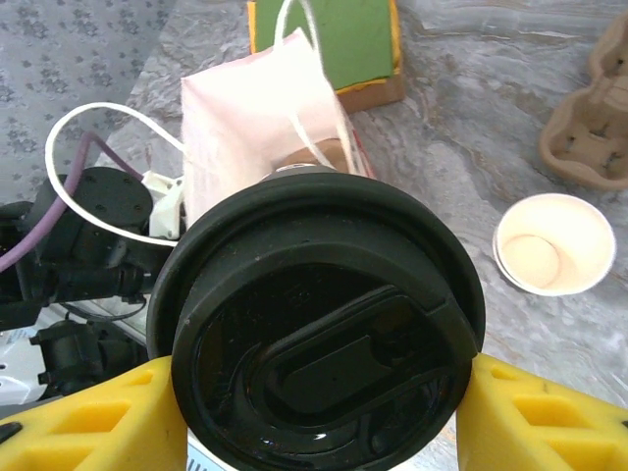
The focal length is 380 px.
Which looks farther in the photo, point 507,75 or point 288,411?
point 507,75

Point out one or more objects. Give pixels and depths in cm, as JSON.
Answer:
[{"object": "coffee cup", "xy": [324, 335], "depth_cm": 8.4}]

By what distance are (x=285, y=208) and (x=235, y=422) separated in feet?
0.174

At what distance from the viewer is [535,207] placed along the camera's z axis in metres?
0.349

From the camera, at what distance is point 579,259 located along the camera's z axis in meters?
0.360

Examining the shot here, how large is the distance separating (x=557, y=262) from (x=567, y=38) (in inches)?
11.69

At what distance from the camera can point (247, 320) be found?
3.29 inches

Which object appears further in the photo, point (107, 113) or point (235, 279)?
point (107, 113)

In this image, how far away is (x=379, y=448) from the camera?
0.098m

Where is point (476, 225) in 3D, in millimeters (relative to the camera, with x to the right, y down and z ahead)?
(197, -13, 467)

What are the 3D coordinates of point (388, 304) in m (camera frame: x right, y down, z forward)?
(0.015, 0.015, 0.081)

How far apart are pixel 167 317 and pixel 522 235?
0.425 meters

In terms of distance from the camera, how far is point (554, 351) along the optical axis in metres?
0.411

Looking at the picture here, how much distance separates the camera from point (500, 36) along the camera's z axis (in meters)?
0.513

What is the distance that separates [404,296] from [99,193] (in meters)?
0.272

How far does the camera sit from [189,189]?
0.986 feet

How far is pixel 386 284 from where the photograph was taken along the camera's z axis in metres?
0.081

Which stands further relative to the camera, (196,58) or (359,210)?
(196,58)
